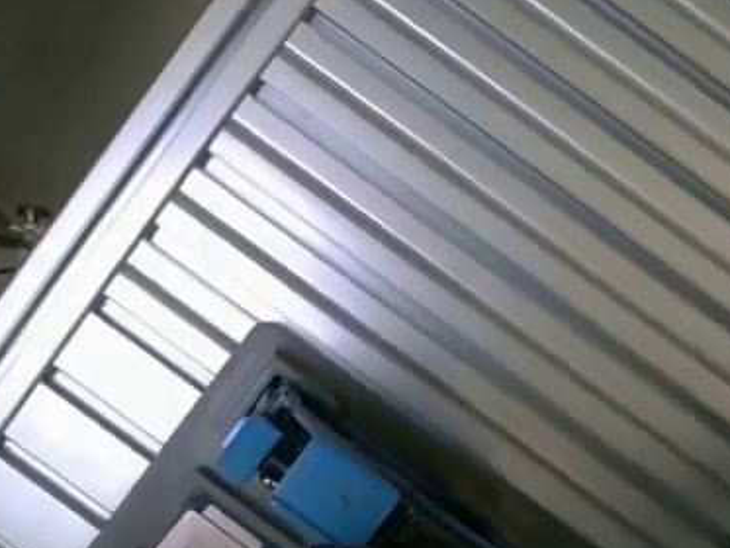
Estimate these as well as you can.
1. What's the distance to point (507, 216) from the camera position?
13.9 inches
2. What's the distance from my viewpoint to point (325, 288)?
13.6 inches
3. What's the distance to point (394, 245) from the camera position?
13.7 inches
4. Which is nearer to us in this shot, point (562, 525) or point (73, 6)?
point (562, 525)
